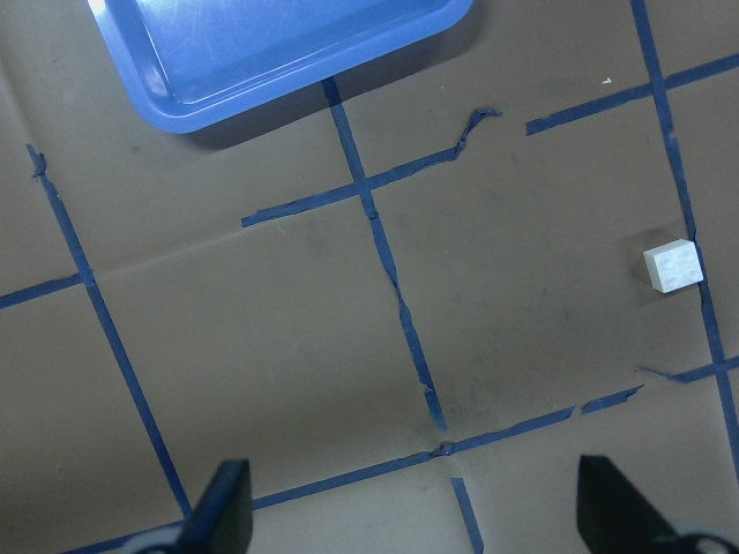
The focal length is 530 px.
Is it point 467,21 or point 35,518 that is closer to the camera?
point 467,21

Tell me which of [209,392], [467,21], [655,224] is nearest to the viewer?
[467,21]

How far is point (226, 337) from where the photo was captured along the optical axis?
45.0 centimetres

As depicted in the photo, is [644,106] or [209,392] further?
[209,392]

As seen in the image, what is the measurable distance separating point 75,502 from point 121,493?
0.04 m

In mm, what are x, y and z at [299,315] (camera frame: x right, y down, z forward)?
(-64, 35, 446)

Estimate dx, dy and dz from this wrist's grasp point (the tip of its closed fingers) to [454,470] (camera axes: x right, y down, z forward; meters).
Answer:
(0.058, 0.113, 0.310)

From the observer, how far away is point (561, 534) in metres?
0.48

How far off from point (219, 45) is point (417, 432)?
1.157 ft

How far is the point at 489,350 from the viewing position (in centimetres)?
44.9

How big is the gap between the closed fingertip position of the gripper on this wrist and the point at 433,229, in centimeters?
29.1

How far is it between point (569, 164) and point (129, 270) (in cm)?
36.6

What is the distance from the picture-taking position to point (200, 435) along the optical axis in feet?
1.53

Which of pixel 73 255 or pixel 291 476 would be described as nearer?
pixel 73 255

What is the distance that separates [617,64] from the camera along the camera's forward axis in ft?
1.33

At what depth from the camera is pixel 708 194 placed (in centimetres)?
42.5

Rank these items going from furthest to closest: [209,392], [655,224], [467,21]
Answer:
[209,392], [655,224], [467,21]

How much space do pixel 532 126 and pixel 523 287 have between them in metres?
0.13

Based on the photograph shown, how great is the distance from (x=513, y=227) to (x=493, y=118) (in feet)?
0.29

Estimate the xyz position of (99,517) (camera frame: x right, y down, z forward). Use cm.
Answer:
(-25.1, 22.2, 48.2)

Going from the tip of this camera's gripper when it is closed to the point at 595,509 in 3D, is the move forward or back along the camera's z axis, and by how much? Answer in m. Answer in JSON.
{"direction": "back", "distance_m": 0.026}

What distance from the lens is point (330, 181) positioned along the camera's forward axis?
0.42 metres

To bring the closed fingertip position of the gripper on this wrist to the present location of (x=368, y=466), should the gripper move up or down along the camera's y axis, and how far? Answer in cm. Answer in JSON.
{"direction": "down", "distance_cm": 11.0}

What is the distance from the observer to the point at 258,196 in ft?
1.41

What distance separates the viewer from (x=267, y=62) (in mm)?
408

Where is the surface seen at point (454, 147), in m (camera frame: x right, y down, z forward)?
(0.061, -0.099, 0.419)

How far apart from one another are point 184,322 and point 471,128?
0.929 ft
